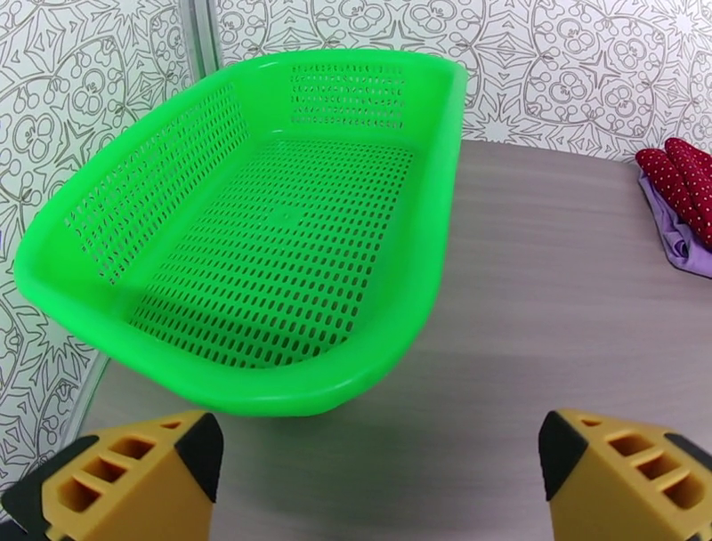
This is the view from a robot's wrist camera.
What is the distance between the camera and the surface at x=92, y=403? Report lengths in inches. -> approximately 7.2in
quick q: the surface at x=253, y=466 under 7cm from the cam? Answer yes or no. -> no
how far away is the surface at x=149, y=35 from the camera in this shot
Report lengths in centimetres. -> approximately 27.7cm
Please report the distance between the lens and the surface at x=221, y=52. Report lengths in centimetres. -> approximately 37.5cm
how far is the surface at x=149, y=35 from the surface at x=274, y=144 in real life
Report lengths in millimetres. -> approximately 203mm
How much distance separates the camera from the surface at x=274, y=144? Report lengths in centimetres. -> approximately 40.2cm
